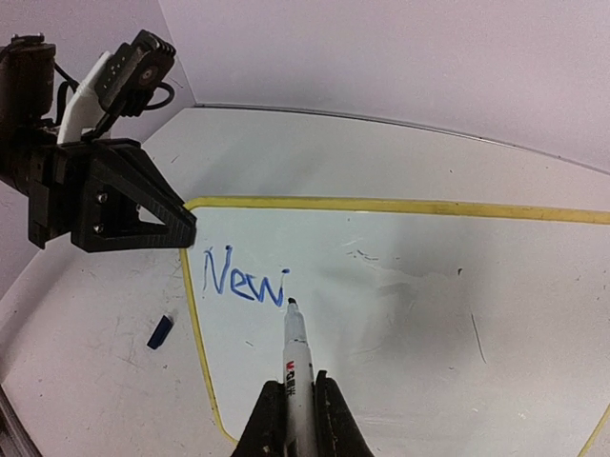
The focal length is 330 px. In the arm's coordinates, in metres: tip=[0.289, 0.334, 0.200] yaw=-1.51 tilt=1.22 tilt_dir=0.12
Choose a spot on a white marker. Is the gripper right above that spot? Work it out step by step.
White marker: pixel (301, 445)
Where the gripper would land: (345, 450)
Error right in the picture ≈ 0.004 m
Error up in the picture ≈ -0.018 m
Picture right, in the arm's axes = (cos(yaw), sin(yaw)) = (cos(-1.51), sin(-1.51)) = (0.061, -0.998)
Picture up, in the arm's axes = (-sin(yaw), cos(yaw)) = (0.998, 0.061)
Move = error right × picture right + error up × picture up = 0.004 × (0.061, -0.998) + (-0.018) × (0.998, 0.061) = (-0.018, -0.005) m
Goal = tip + move = (0.289, 0.334) + (-0.018, -0.005) = (0.271, 0.329) m
Length of the move = √((-0.018)² + (-0.005)²) = 0.019 m
Lined up (within 0.02 m)? 0.019 < 0.02, so yes
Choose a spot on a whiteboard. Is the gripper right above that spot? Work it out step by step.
Whiteboard: pixel (454, 327)
Where the gripper would land: (345, 450)
Error right in the picture ≈ 0.071 m
Error up in the picture ≈ 0.042 m
Picture right, in the arm's axes = (cos(yaw), sin(yaw)) = (cos(-1.51), sin(-1.51)) = (0.061, -0.998)
Picture up, in the arm's axes = (-sin(yaw), cos(yaw)) = (0.998, 0.061)
Move = error right × picture right + error up × picture up = 0.071 × (0.061, -0.998) + 0.042 × (0.998, 0.061) = (0.046, -0.068) m
Goal = tip + move = (0.289, 0.334) + (0.046, -0.068) = (0.335, 0.266) m
Length of the move = √(0.046² + (-0.068)²) = 0.082 m
Lined up (within 0.02 m)? 0.082 ≥ 0.02, so no
